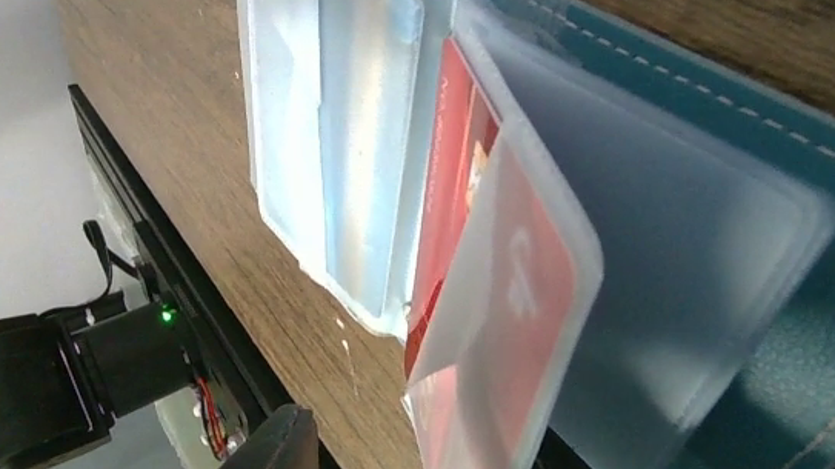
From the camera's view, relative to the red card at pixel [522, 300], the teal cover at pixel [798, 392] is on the right.
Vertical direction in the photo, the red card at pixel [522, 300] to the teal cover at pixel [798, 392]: down.
